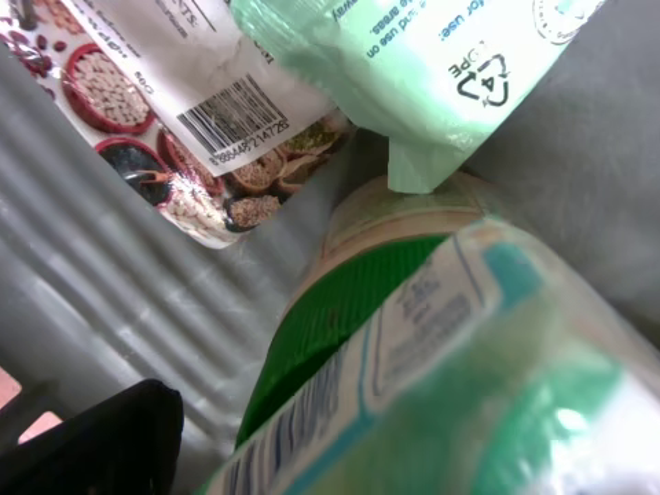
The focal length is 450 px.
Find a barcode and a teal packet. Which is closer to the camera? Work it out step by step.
Barcode: pixel (237, 112), depth ≈ 9.8 cm
Teal packet: pixel (426, 66), depth ≈ 7.6 cm
Compare the depths: 7.6 < 9.8
Closer: teal packet
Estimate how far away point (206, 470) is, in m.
0.178
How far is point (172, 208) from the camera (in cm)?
12.7
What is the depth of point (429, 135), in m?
0.086
